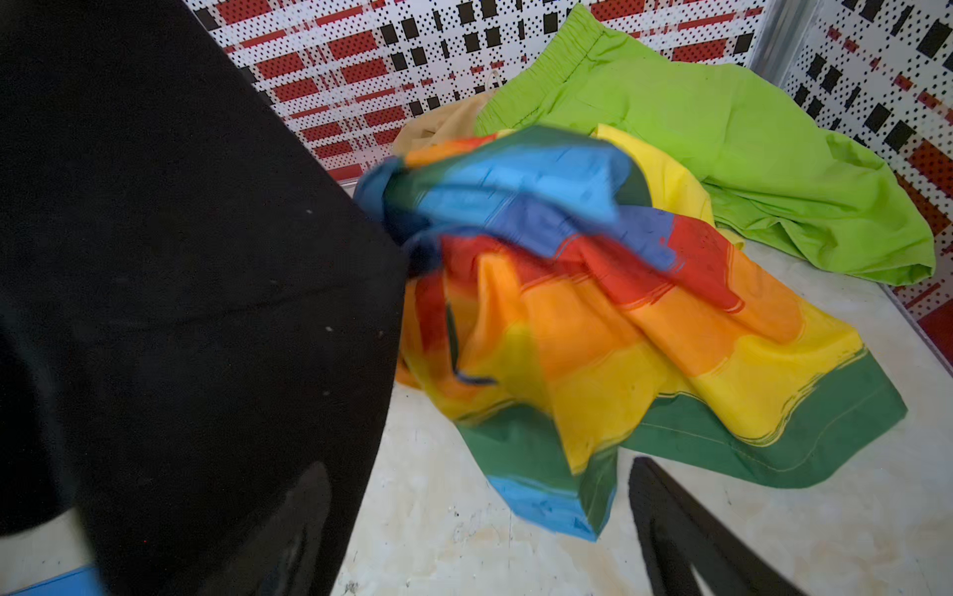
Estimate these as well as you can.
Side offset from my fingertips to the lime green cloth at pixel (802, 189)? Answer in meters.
0.322 m to the right
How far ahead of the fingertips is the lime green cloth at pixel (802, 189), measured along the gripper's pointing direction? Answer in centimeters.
27.2 cm
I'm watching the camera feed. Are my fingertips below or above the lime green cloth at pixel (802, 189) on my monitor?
below
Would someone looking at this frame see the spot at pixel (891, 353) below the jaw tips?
no
